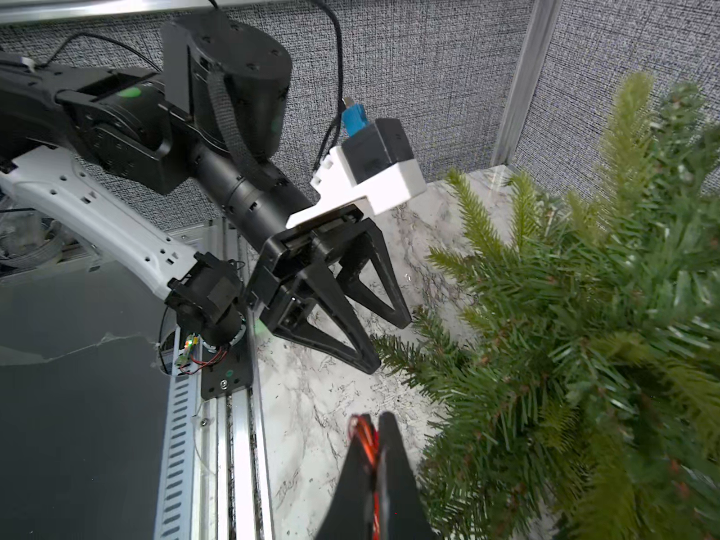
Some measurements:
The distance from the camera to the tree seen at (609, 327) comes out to 16.0 centimetres.
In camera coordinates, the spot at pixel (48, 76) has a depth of 24.4 centimetres.
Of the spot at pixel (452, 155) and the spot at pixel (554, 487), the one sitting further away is the spot at pixel (452, 155).
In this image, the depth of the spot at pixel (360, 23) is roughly 57.0 centimetres.
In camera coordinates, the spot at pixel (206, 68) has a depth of 17.3 centimetres.
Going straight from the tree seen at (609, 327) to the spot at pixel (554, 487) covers 9.8 centimetres.
